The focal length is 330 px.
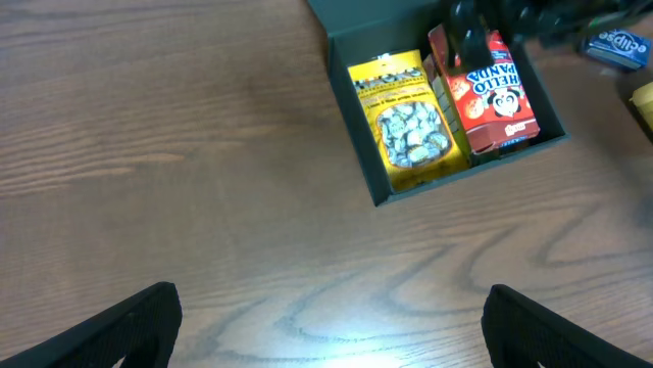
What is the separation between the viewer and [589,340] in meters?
0.062

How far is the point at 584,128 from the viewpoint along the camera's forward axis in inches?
16.46

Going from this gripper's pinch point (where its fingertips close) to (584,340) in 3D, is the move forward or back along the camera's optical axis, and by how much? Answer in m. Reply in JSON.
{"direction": "back", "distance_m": 0.033}

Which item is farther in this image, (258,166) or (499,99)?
(258,166)

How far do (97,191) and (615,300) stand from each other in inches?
24.49

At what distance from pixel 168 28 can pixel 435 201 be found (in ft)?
1.334

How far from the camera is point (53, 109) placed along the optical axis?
406mm

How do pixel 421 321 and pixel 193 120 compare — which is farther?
pixel 193 120

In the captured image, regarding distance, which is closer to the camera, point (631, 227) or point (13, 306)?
point (13, 306)

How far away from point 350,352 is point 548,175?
31.8 centimetres

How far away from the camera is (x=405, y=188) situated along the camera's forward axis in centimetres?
37.3

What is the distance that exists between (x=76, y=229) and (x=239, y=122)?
22.6 cm

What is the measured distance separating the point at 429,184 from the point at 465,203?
0.087 m

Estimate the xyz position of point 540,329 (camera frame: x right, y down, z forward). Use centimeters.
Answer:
(4.5, 3.1, 7.0)

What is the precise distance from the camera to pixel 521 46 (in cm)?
35.1

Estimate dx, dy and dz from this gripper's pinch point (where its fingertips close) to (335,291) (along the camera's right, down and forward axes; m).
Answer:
(0.008, 0.088, 0.281)

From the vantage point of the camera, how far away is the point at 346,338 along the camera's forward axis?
0.367 metres

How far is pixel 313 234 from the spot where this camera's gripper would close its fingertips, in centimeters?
29.3

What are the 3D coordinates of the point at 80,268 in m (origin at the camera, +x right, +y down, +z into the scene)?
(-0.283, 0.095, 0.373)

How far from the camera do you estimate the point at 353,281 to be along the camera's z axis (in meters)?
0.379

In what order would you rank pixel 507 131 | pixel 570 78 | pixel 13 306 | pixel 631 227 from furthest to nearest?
pixel 570 78, pixel 631 227, pixel 13 306, pixel 507 131

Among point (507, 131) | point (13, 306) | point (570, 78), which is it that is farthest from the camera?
point (570, 78)

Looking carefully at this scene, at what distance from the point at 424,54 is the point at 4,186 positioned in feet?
1.760

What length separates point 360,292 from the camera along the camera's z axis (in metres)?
0.376

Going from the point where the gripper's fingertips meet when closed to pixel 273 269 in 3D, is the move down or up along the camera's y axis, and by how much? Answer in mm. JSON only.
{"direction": "down", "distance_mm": 63}

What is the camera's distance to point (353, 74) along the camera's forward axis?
16.05 inches

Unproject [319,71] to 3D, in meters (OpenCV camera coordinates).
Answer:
(-0.012, -0.145, 0.424)
